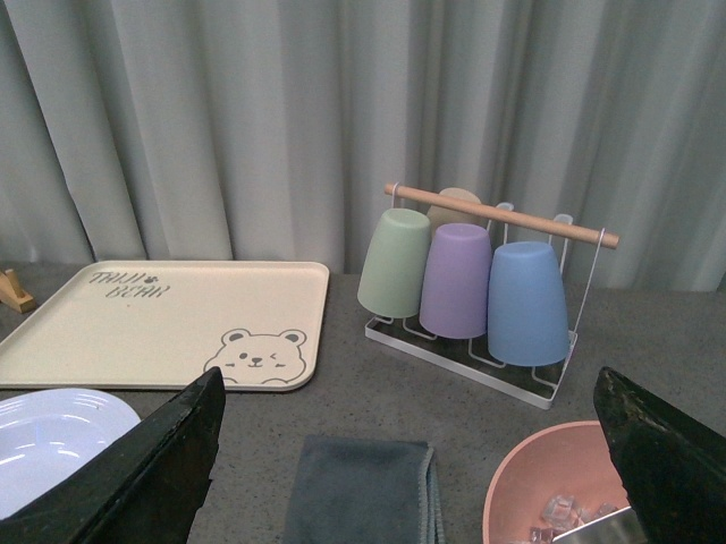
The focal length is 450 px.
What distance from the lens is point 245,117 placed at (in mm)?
599

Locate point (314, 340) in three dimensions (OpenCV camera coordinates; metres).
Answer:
(-0.060, 0.077, 0.553)

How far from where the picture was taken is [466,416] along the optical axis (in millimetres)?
455

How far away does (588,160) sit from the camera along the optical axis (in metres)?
0.629

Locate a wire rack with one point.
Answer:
(517, 379)

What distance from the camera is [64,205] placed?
672mm

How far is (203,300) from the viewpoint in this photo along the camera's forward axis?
2.082ft

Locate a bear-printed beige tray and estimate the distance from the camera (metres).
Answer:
(148, 323), 0.590 metres

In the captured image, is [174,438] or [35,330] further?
[35,330]

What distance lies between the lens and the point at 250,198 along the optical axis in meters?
0.666

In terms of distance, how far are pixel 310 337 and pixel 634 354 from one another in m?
0.394

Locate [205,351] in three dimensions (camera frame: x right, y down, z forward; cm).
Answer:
(-18.8, 8.9, 53.9)

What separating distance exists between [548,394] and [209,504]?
1.127 ft

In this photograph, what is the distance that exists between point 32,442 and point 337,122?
0.493m

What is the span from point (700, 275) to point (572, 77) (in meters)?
0.361

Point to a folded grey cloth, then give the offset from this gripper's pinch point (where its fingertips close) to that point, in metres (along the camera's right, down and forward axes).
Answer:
(363, 494), offset (-0.008, 0.157, 0.271)

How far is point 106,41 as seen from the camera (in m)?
0.563

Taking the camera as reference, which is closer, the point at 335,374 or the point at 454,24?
the point at 335,374

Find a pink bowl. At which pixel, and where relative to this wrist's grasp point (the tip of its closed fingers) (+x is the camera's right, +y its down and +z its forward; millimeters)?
(533, 482), offset (111, 121, 214)

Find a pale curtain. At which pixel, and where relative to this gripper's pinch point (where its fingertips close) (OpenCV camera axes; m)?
(283,113), offset (-0.112, -0.234, 0.480)

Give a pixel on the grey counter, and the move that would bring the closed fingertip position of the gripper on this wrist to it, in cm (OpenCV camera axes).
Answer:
(647, 340), offset (34.9, 5.7, 46.3)

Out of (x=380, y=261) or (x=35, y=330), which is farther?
(x=35, y=330)

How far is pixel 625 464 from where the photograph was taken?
89 mm
